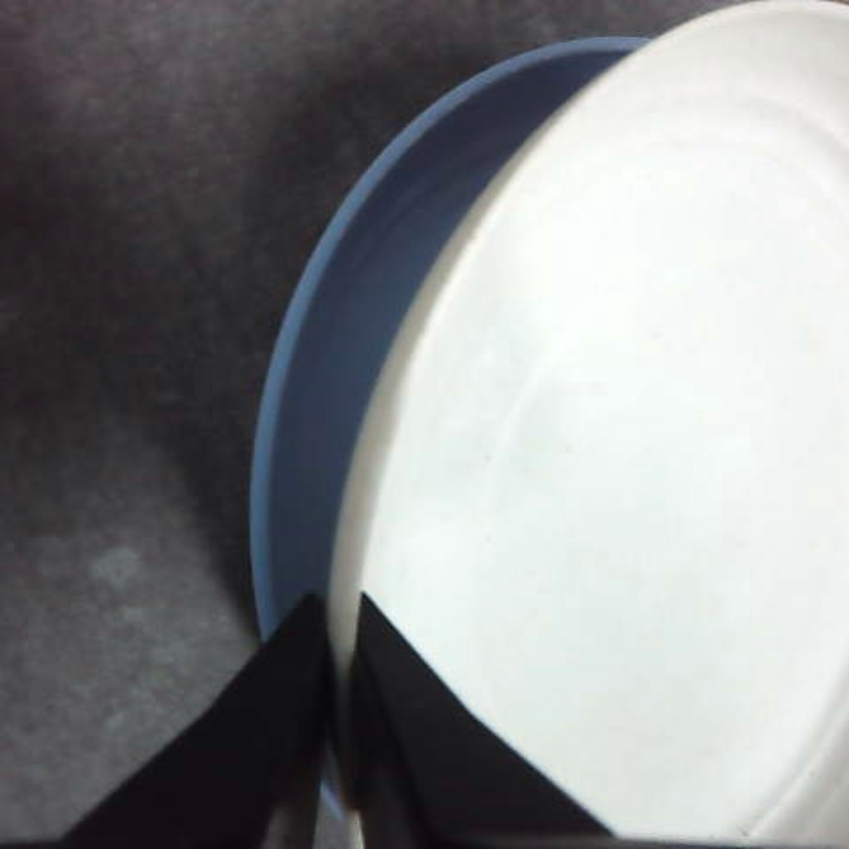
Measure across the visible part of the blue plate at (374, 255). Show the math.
Physical size: about 13.0 cm
Edge pixels: (251, 538), (534, 50)
Size in the image = sqrt((534 - 251)^2 + (538 - 50)^2) = 564 px
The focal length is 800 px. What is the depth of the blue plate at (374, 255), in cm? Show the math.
Distance = focal length * physical size / size in the image = 800 * 13.0 / 564 = 18.4 cm
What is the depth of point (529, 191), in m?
0.123
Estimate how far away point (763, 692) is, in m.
0.180
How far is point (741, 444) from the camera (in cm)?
16.3
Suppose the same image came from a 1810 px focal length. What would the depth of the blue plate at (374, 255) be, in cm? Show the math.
Distance = focal length * physical size / size in the image = 1810 * 13.0 / 564 = 41.7 cm
